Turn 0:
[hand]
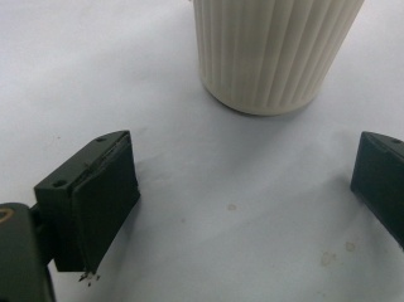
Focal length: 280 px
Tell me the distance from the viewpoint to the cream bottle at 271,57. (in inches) 3.4 inches
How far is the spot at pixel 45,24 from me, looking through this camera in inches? 5.8 inches
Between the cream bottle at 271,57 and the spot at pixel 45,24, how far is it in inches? 4.9 inches
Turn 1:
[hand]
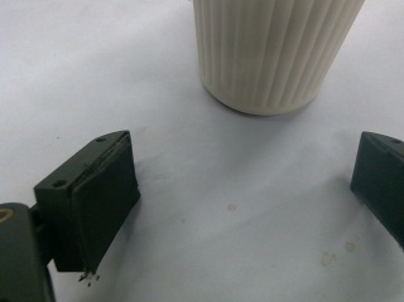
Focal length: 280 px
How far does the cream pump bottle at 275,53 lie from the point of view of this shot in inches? 3.4 inches
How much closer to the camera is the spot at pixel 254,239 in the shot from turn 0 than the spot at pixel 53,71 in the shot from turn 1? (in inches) 1.5 inches
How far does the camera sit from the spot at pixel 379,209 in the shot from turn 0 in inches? 3.0 inches
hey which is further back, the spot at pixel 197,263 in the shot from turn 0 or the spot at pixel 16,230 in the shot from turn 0 the spot at pixel 197,263 in the shot from turn 0
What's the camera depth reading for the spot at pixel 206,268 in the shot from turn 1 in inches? 3.7 inches
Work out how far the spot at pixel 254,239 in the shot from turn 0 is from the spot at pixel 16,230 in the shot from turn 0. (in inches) 2.7 inches
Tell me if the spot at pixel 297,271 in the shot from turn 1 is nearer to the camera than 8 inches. yes
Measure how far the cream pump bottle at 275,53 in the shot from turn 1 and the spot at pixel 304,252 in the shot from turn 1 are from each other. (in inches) 2.7 inches
